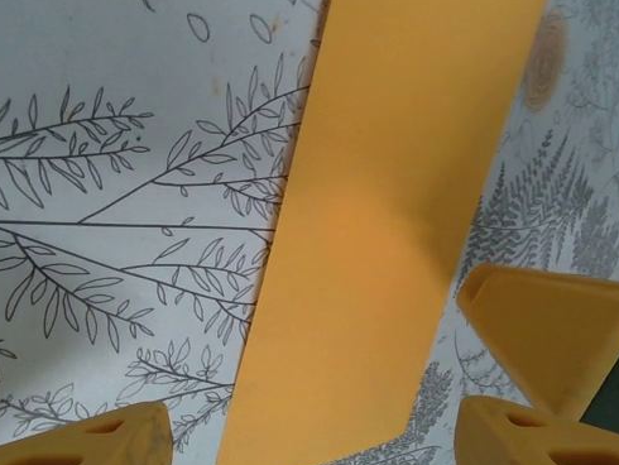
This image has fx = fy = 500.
Is pixel (x=282, y=446) further back in the scene than pixel (x=90, y=249)? Answer yes or no.
yes
Length of the straight line joining pixel (x=282, y=446) and pixel (x=94, y=36), in meters? Reply in plain English.
It's about 0.133 metres.
How far away from the viewer does pixel (x=94, y=36) sit, in meters? Reply in plain English.
Maybe 0.085 metres.
